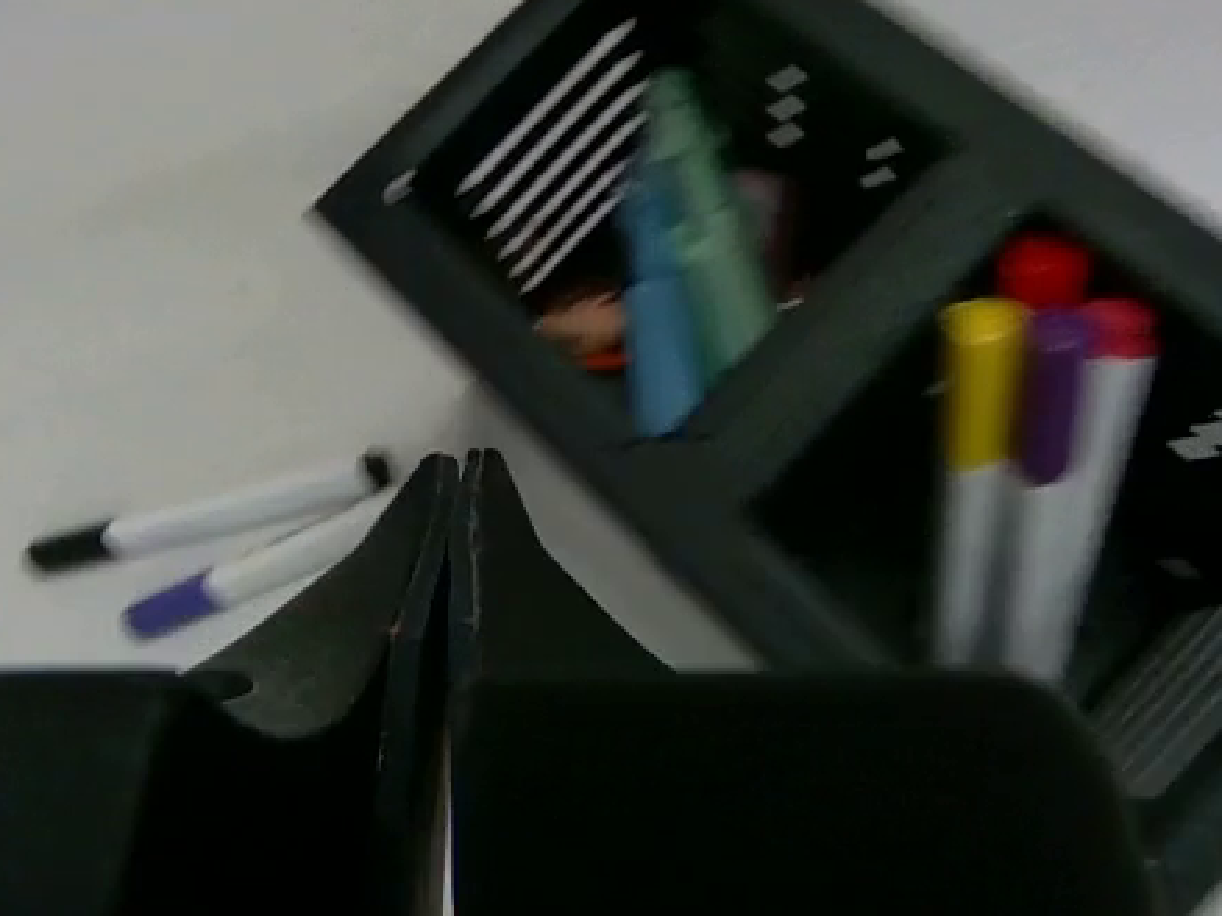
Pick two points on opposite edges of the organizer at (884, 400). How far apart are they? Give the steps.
True size ≈ 10.3 cm
Opposite edges: (729, 624), (1067, 137)
Size in the image = sqrt((1067 - 729)^2 + (624 - 137)^2) = 593 px
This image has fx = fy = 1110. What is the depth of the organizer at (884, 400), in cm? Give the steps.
Depth = focal length * true size / size in the image = 1110 * 10.3 / 593 = 19.3 cm
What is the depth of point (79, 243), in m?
0.392
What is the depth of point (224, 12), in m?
0.412
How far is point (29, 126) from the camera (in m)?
0.416
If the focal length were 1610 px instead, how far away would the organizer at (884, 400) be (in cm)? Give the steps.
Depth = focal length * true size / size in the image = 1610 * 10.3 / 593 = 28.0 cm
